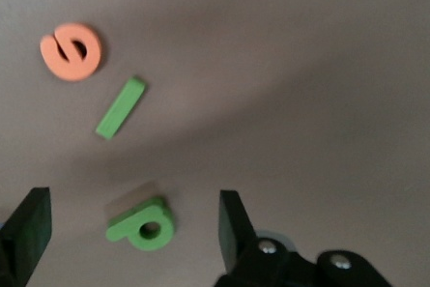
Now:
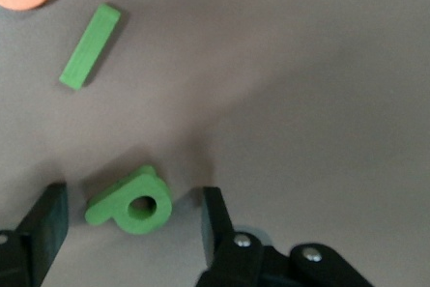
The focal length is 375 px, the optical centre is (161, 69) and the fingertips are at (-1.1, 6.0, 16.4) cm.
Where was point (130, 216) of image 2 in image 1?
[140, 236]
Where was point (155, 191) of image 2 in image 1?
[161, 219]
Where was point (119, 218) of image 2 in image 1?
[131, 237]
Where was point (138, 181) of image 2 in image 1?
[149, 209]
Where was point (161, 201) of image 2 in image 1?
[166, 226]
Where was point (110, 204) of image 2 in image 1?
[125, 226]
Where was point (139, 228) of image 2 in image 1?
[147, 246]
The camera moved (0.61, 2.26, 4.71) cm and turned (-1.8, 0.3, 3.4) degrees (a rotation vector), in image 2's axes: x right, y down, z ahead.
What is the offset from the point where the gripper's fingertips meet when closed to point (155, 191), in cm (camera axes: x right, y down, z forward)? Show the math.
In image 1: (161, 219)
Lens distortion: small
Without the rotation = (161, 219) rotated by (1.8, -0.3, -3.4) degrees = (167, 205)
Disparity in y = 205 - 191 = 14 px
Pixels from centre = 205 - 69 = 136 px
Depth = (focal length · move down - pixels from centre · move ahead) / disparity = (375 · 2.26 - 136 · 4.71) / 14 = (847.5 - 640.56) / 14 = 206.94 / 14 = 14.8 cm
Right of the camera = (x - centre x) · depth / focal length = (155 - 161) · 14.8 / 375 = -0.2 cm
Down from the camera = (y - centre y) · depth / focal length = (191 - 69) · 14.8 / 375 = 4.8 cm
Offset = (right, down, depth) - fingertips = (-0.2, 4.8, 14.8) - (-1.1, 6.0, 16.4) = (0.9, -1.2, -1.6) cm
Would the fingertips close on that exact spot? maybe
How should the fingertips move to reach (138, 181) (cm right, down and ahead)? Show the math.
In image 1: (149, 209)
Lens distortion: small
Without the rotation = (149, 209) rotated by (1.8, -0.3, -3.4) degrees = (155, 196)
Disparity in x = 155 - 138 = 17 px
Pixels from centre = 155 - 161 = -6 px
Depth = (focal length · move right - pixels from centre · move ahead) / disparity = (375 · 0.61 - (-6) · 4.71) / 17 = (228.75 - (-28.26)) / 17 = 257.01 / 17 = 15.1 cm
Right of the camera = (x - centre x) · depth / focal length = (138 - 161) · 15.1 / 375 = -0.9 cm
Down from the camera = (y - centre y) · depth / focal length = (181 - 69) · 15.1 / 375 = 4.5 cm
Offset = (right, down, depth) - fingertips = (-0.9, 4.5, 15.1) - (-1.1, 6.0, 16.4) = (0.2, -1.5, -1.3) cm
Would the fingertips close on that exact spot? maybe
